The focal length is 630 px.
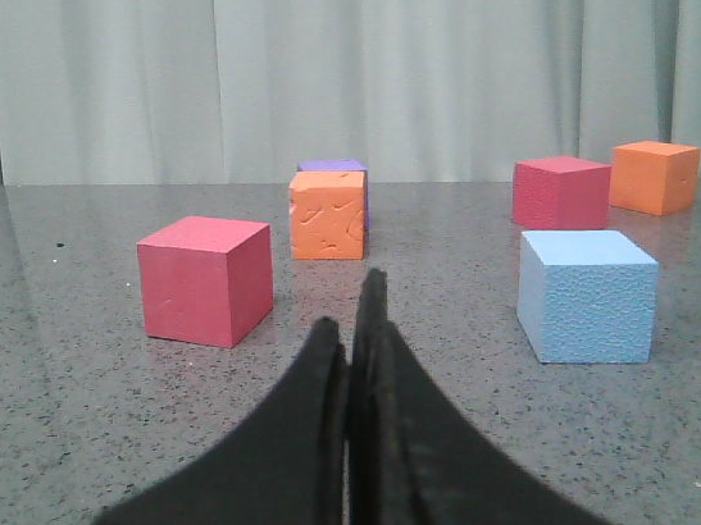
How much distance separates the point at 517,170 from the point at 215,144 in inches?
15.29

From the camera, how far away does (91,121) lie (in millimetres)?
793

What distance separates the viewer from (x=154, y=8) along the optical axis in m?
0.738

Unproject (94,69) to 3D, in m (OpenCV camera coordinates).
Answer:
(-0.316, -0.238, 0.772)

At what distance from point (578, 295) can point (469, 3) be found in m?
0.489

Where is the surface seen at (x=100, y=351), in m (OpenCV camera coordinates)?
(-0.147, 0.052, 0.380)

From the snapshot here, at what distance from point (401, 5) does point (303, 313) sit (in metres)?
0.457

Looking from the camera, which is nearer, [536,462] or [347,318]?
[536,462]

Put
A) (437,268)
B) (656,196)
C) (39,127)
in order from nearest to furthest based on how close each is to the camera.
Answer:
(437,268), (656,196), (39,127)

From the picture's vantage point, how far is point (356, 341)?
0.407 feet

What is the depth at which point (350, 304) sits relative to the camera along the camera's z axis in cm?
43.3

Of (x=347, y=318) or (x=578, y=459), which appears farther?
(x=347, y=318)

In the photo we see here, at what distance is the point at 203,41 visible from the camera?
0.747 meters

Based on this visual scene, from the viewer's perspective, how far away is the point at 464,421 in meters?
0.085

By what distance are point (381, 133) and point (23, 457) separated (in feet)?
1.879

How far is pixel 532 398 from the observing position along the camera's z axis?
320 mm

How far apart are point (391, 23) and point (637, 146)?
30.9 centimetres

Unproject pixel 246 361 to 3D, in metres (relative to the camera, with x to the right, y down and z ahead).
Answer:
(-0.059, 0.056, 0.363)

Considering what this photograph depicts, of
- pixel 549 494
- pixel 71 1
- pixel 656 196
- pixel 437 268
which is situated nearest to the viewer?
pixel 549 494

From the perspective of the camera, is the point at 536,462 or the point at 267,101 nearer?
the point at 536,462

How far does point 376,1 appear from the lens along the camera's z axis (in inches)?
28.40

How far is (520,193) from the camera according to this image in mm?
590

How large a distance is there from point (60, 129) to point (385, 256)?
509mm
